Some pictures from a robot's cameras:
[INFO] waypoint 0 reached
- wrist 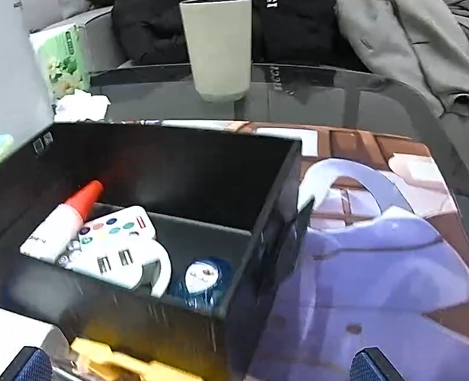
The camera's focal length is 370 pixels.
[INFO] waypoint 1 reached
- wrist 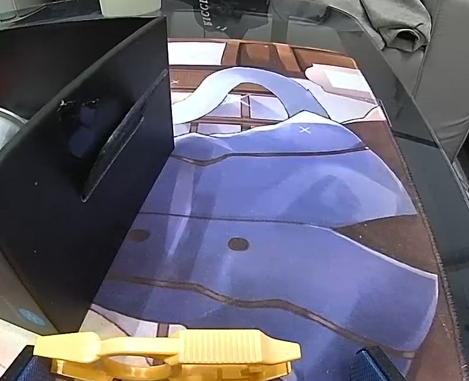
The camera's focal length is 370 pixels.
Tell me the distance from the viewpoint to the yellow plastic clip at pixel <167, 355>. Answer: Maybe 8.8 cm.
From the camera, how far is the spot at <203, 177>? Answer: Looks like 17.5 cm.
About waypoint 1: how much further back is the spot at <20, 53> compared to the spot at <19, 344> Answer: Looks like 5.6 cm.
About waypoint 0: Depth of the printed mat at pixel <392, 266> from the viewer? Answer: Somewhere near 20.8 cm.
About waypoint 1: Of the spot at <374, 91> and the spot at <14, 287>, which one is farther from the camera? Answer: The spot at <374, 91> sits farther back.
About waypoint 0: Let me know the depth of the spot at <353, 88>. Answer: 48.8 cm or so.
